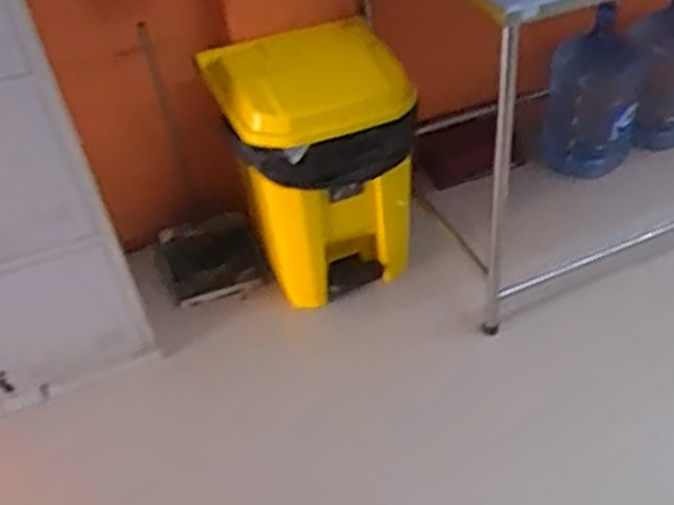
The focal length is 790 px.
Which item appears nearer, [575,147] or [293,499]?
[293,499]

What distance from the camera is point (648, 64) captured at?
2190 mm

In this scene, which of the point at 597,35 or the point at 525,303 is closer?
the point at 525,303

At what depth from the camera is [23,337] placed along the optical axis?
169.1 centimetres

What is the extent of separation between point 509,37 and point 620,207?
2.922 feet

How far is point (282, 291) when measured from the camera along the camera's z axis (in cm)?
201.7

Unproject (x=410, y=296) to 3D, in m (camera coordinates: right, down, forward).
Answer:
(0.193, 0.115, 2.037)

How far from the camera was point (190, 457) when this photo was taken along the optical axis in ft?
6.575

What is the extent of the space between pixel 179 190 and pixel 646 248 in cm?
120.2

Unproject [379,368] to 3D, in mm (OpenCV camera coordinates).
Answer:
(110, 296, 2003)

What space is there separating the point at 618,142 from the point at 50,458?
169.7 cm

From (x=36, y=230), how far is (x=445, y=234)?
973mm

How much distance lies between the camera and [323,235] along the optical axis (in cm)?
192.9

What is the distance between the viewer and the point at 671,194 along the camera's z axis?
2150 mm

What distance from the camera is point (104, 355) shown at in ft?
5.978

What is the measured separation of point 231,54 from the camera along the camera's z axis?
1.868m

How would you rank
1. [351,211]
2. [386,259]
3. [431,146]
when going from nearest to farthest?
[351,211] → [386,259] → [431,146]

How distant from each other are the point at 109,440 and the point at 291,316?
0.505 metres

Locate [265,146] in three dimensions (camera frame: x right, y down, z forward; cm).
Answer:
(-13.7, -21.1, 164.8)

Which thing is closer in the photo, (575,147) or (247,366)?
(247,366)

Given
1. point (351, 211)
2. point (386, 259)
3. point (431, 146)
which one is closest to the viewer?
point (351, 211)

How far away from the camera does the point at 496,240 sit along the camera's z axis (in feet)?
6.424

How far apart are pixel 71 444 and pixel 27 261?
1.681ft
